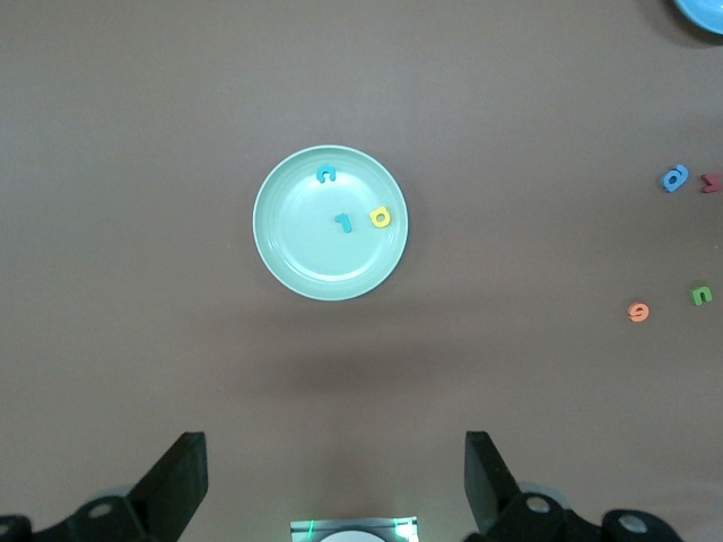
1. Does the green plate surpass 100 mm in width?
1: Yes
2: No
1
